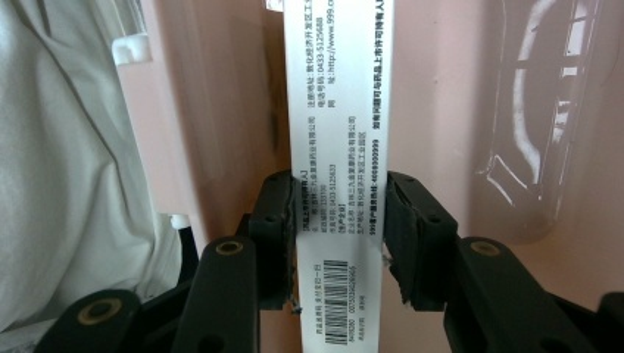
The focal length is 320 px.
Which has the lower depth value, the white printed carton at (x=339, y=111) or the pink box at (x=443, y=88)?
the white printed carton
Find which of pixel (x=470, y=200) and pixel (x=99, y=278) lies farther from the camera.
pixel (x=99, y=278)
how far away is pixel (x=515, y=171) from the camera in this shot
approximately 7.1 inches
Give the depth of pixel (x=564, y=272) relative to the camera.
approximately 7.8 inches
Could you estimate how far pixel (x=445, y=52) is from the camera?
approximately 6.5 inches
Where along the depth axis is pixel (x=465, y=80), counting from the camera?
approximately 6.6 inches
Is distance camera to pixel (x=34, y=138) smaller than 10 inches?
yes
